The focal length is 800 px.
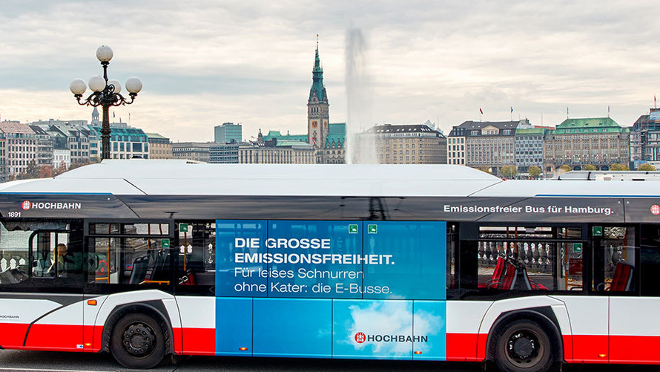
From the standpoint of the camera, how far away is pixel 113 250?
420 inches

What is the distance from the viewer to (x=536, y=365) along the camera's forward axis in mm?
10067

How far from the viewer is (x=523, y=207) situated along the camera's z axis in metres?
10.0

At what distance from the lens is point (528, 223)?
32.7 ft

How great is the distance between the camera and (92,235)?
10.7m

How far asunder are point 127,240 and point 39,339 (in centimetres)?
180

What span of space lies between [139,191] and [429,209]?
384 centimetres

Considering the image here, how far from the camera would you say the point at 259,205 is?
1043 cm

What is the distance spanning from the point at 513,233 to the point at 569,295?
3.45 feet

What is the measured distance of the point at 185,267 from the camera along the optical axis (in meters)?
10.5

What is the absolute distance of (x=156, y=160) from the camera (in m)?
11.5

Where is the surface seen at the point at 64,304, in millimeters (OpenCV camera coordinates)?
(-3516, 1577, 10742)

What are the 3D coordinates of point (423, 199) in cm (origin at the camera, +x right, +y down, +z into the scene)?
(121, 17, 1027)

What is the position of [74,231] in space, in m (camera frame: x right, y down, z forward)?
(-3.37, 0.60, 10.71)

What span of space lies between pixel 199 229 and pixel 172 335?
143 centimetres

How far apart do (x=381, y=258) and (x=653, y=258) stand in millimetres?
3434

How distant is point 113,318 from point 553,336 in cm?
573

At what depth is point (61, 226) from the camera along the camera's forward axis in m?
10.8
